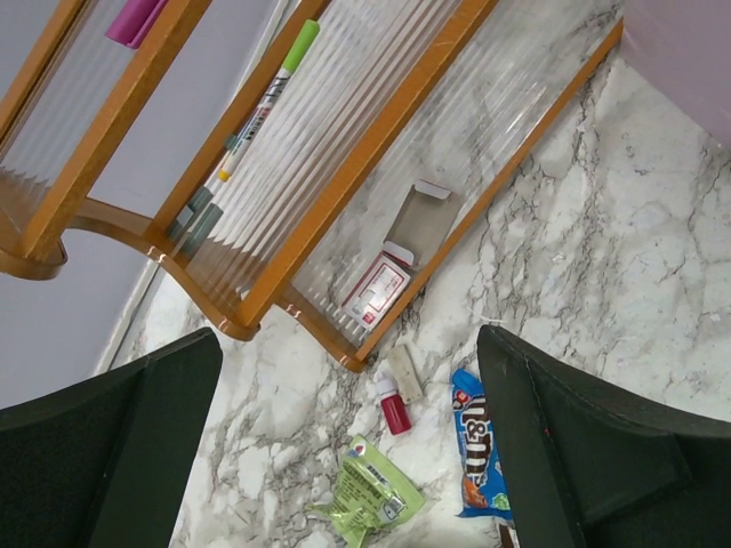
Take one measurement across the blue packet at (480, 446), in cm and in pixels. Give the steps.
Real size ≈ 11.2 cm
Edge pixels: (476, 377), (485, 515)
Size in pixels = √((485 - 476)² + (515 - 377)²) = 138 px
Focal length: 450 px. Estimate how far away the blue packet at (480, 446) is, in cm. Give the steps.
Distance = focal length · real size / size in pixels = 450 · 11.2 / 138 = 36.5 cm
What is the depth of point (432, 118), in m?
0.47
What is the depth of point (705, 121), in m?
0.36
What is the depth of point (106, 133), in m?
0.21
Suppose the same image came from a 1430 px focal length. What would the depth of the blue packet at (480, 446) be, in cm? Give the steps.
Distance = focal length · real size / size in pixels = 1430 · 11.2 / 138 = 116.1 cm
